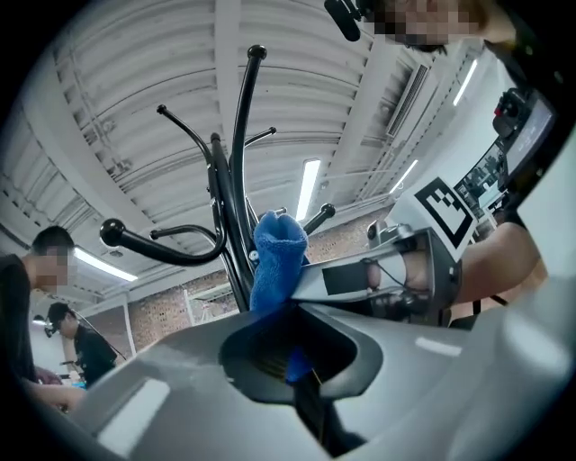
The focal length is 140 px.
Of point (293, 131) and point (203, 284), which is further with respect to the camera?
point (203, 284)

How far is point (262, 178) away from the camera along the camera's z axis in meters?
1.964

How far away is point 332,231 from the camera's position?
11.122 ft

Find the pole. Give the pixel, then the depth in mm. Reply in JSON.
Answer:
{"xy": [236, 243], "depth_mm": 140}

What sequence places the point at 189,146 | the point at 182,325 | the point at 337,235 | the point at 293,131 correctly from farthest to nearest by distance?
the point at 337,235 → the point at 182,325 → the point at 293,131 → the point at 189,146

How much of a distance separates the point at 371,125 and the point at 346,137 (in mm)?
644

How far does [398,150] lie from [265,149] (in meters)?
2.802

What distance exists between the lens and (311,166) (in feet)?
4.540

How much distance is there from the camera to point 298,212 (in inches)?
83.25

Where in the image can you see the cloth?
(275,261)

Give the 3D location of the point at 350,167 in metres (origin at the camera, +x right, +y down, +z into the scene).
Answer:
(1.183, -1.443, 2.539)

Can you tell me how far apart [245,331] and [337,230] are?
357.5 centimetres

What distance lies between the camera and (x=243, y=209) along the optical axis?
5.58 inches

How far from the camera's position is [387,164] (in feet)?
7.888

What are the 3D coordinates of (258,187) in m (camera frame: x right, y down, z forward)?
(-0.569, -0.784, 2.094)

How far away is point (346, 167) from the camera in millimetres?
2123

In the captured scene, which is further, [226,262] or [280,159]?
[280,159]

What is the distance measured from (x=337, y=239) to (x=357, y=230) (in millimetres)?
771

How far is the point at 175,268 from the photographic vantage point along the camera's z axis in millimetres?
2140
